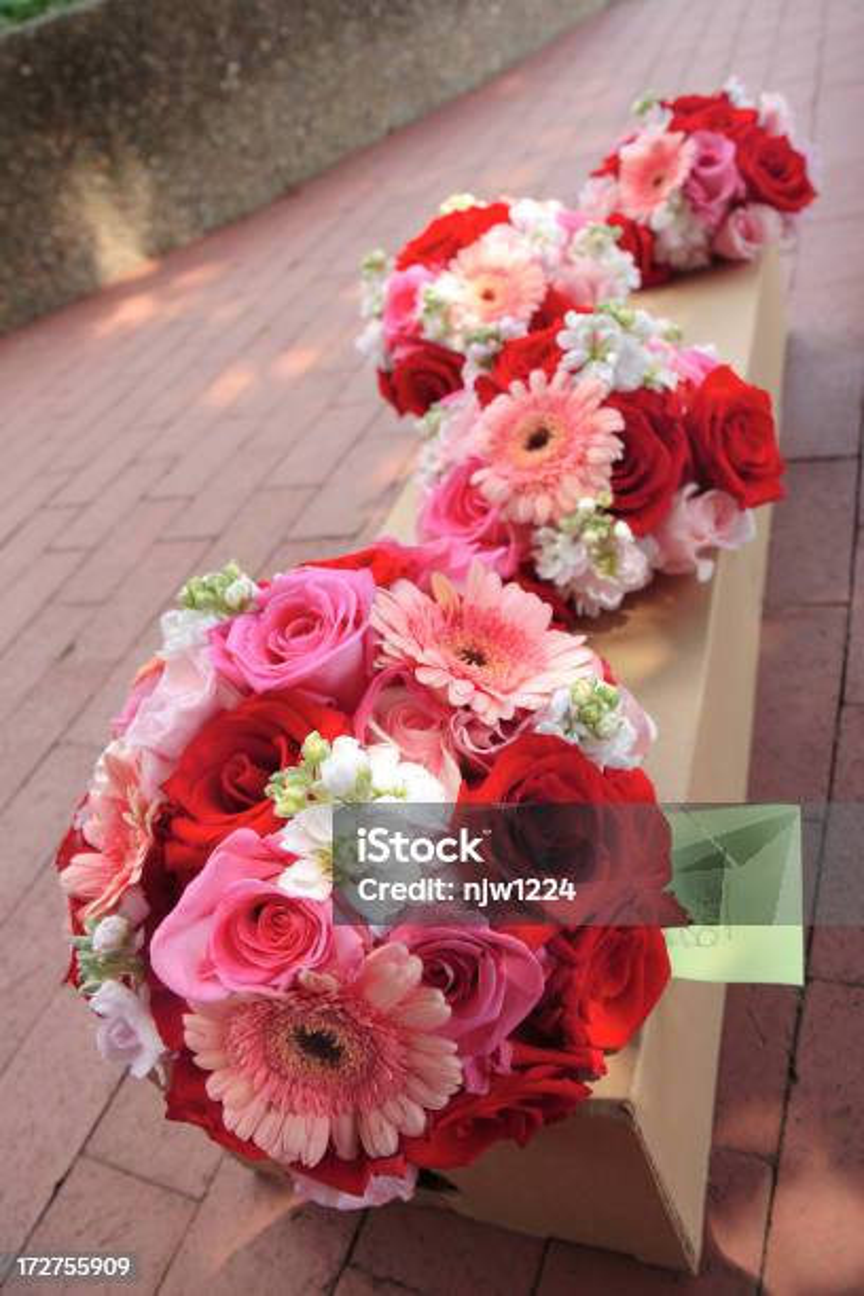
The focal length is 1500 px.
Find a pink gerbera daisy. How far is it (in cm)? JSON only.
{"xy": [329, 1062], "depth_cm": 54.2}
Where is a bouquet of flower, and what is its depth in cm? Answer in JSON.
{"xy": [274, 892], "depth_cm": 54.3}
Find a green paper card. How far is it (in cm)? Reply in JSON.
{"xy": [738, 894], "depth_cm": 61.5}
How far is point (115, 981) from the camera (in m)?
0.582
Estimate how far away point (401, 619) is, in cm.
62.0
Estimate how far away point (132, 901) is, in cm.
59.1
